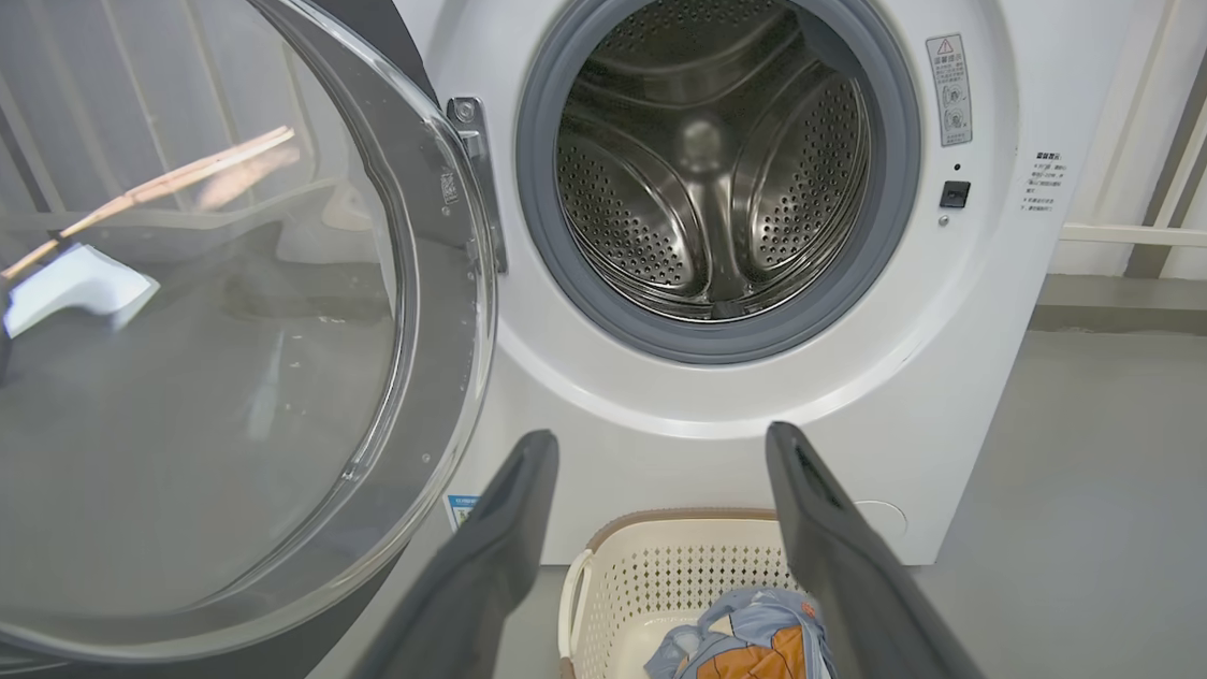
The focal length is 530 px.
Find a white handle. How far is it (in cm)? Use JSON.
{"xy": [579, 569], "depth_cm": 46.8}
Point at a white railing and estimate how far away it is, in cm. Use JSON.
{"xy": [1166, 233], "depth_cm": 125.8}
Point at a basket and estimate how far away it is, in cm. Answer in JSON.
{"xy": [670, 559], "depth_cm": 56.1}
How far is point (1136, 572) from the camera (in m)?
0.640
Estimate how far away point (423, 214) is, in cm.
29.8
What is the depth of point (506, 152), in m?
0.411
